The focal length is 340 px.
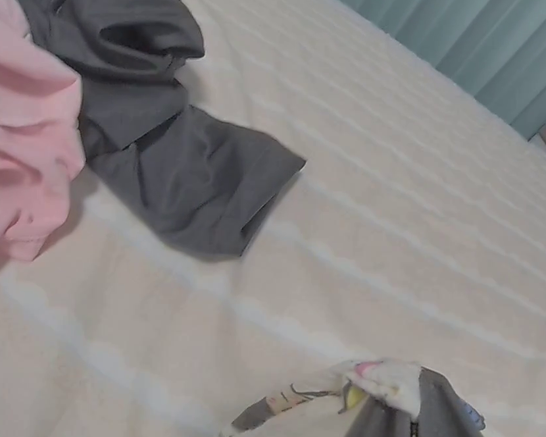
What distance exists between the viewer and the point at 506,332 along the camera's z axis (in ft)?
0.935

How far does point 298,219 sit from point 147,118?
0.144 m

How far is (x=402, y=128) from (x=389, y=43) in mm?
487

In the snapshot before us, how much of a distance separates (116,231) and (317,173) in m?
0.193

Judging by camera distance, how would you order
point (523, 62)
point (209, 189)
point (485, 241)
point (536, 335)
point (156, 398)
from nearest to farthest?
point (156, 398)
point (209, 189)
point (536, 335)
point (485, 241)
point (523, 62)

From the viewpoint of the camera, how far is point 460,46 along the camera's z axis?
1.042 metres

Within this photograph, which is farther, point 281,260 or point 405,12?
point 405,12

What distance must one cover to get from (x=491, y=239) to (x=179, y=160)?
1.268 ft

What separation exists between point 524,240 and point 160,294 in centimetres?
49.3

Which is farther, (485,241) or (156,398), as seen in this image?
(485,241)

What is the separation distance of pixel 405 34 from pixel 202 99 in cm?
108.3

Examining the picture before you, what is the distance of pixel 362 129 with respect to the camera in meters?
0.445

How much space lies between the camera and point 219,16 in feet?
1.631

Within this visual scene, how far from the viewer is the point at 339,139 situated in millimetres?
404

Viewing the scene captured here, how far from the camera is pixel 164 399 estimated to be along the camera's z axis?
0.589 ft

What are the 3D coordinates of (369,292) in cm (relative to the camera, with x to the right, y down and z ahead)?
(7.6, 6.1, 27.0)

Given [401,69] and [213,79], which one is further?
[401,69]

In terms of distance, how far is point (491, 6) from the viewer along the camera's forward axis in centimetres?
90.5

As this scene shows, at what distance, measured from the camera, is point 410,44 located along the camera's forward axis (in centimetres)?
111.7

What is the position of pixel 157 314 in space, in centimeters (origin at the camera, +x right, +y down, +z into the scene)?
(-7.1, 5.6, 21.0)

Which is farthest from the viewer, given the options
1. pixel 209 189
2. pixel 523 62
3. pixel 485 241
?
pixel 523 62

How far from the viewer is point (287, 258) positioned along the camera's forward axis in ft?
0.874

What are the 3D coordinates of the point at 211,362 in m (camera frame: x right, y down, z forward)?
(-0.039, 0.082, 0.200)
